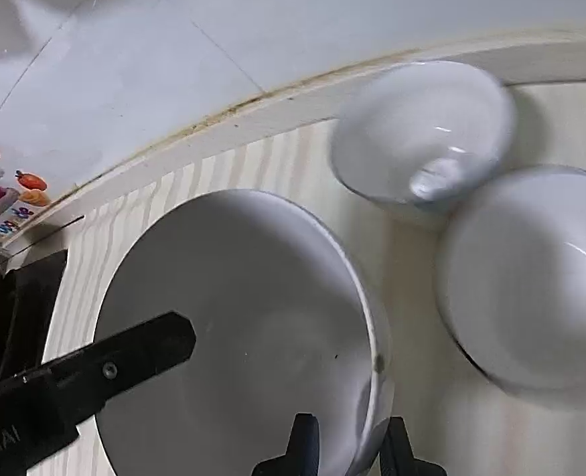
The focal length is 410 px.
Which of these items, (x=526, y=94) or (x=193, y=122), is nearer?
(x=526, y=94)

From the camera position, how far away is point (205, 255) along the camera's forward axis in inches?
5.58

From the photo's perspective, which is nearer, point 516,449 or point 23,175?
point 516,449

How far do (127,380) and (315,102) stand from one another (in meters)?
0.280

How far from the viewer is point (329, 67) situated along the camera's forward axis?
1.023ft

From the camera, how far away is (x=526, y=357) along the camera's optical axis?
18.5cm

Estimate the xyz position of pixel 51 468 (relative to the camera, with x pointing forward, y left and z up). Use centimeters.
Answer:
(40.9, 32.5, -27.1)

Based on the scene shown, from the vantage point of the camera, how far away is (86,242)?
562mm

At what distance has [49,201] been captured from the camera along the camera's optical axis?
613mm

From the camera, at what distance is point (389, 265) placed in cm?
25.7

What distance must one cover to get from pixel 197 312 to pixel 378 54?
23.9cm

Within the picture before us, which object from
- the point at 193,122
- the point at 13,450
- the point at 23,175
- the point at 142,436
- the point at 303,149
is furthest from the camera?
the point at 23,175

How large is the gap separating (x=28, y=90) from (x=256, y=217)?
0.393 metres

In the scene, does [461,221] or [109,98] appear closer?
[461,221]

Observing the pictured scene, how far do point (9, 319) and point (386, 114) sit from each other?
62.1 cm

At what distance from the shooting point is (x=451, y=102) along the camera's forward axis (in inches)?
9.66

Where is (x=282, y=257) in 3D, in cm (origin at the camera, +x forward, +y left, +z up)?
(13.8, 0.3, -0.6)

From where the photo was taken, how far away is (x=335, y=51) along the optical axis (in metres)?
0.296

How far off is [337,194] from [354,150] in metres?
0.054

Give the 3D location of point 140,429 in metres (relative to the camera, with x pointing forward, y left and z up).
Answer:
(0.128, 0.056, -0.064)

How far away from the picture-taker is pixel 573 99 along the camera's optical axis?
0.762ft

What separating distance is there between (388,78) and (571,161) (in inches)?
5.07

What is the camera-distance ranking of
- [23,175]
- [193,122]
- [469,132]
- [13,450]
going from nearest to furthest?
[13,450] < [469,132] < [193,122] < [23,175]
